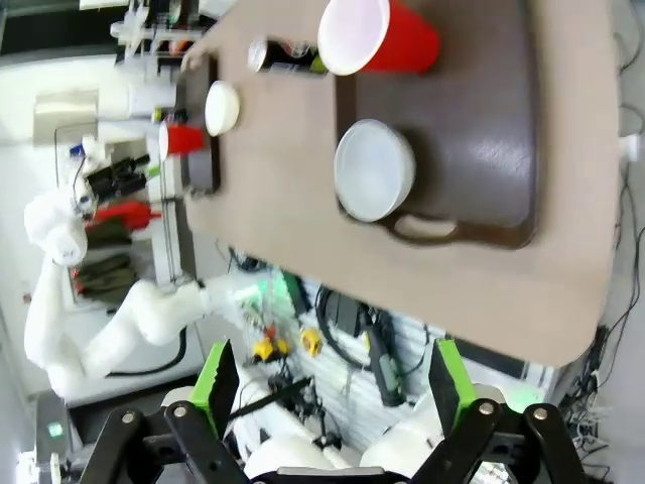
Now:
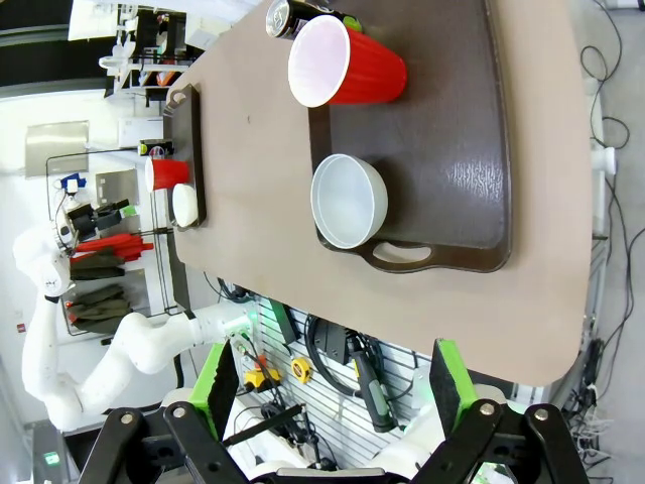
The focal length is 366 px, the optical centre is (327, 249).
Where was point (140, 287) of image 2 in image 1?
[147, 257]
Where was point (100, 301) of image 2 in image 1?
[107, 271]
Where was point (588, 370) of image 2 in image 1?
[592, 356]
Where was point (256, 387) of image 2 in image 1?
[264, 359]
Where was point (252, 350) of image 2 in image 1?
[261, 321]
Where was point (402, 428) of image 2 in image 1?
[410, 404]
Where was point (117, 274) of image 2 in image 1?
[124, 244]
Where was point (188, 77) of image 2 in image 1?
[205, 43]
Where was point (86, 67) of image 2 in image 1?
[96, 36]
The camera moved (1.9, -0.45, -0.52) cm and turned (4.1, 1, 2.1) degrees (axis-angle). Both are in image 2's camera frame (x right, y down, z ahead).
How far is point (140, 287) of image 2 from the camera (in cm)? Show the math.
Match in image 1: (147, 257)
Lens distortion: too large to triangulate
Estimated depth: about 409.5 cm
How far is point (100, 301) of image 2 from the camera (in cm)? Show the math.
Match in image 1: (107, 271)
Lens distortion: too large to triangulate
Estimated depth: about 360.4 cm
